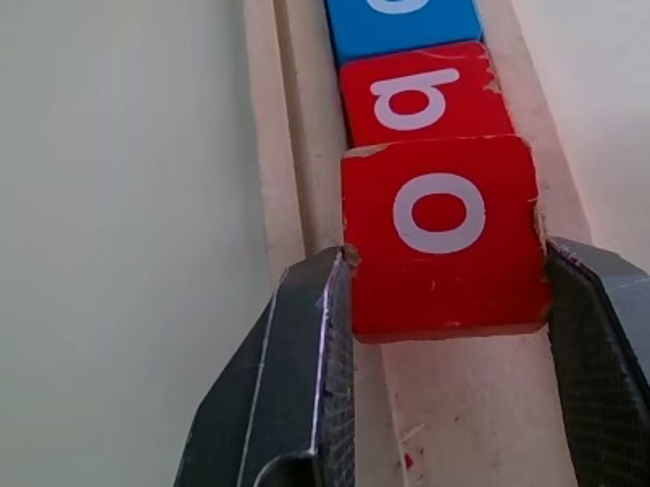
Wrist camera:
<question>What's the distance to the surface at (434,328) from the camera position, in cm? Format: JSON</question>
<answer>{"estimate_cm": 9.0}</answer>
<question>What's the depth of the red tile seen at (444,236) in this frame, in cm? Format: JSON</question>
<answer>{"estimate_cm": 9.5}</answer>
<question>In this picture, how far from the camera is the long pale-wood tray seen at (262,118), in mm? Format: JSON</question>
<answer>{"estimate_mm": 132}</answer>
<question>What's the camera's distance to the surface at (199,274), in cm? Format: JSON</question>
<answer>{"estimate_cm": 12.5}</answer>
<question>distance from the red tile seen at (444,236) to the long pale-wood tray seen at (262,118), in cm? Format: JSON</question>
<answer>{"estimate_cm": 5.4}</answer>
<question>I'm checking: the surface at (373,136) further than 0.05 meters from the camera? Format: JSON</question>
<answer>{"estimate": true}</answer>
